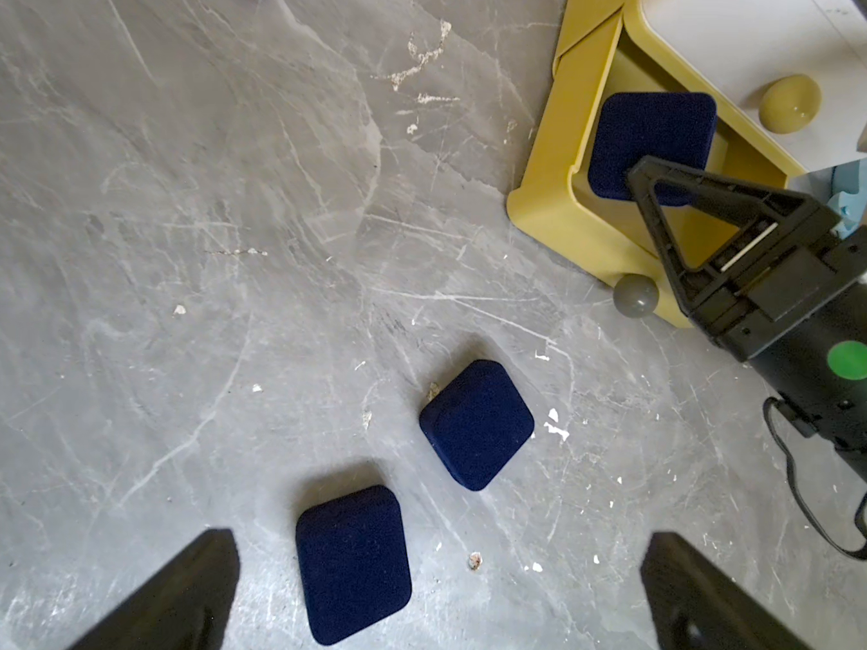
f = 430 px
- If we only count the gripper's forward direction, how far is the navy box at (652, 136) from the fingertips? A rough figure will do.
- 21 centimeters
- Check whether the navy box at (652, 136) lies right of the TCP.
- yes
- up or down, tool frame, gripper line to the navy box at (652, 136), how far
A rough figure will do.
- up by 6 centimeters
